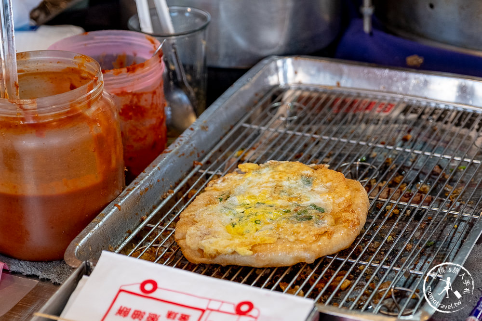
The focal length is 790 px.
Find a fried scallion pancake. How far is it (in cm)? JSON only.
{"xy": [273, 215], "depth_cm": 64.5}
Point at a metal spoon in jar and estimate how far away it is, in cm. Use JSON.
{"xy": [177, 96], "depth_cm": 83.7}
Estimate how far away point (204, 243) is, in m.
0.616
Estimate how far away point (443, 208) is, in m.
0.683
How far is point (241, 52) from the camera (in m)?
0.930
